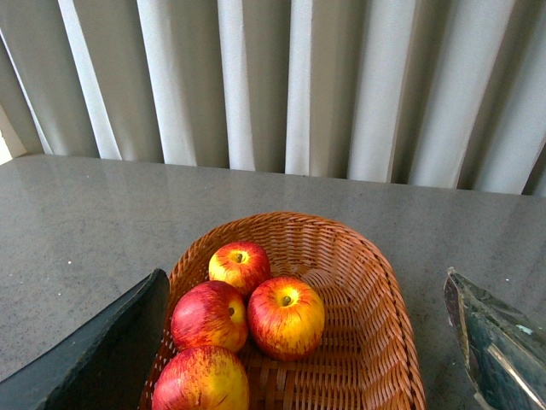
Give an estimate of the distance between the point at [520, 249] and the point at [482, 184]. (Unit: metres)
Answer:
Approximately 0.216 metres
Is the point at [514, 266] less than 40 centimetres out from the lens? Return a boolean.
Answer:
False
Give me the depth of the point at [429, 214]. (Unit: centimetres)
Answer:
Approximately 58.2 centimetres
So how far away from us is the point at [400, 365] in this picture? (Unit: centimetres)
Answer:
Approximately 26.8 centimetres
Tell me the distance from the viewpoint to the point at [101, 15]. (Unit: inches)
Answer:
Approximately 23.3 inches
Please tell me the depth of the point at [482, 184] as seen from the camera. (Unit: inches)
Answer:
Approximately 26.9 inches
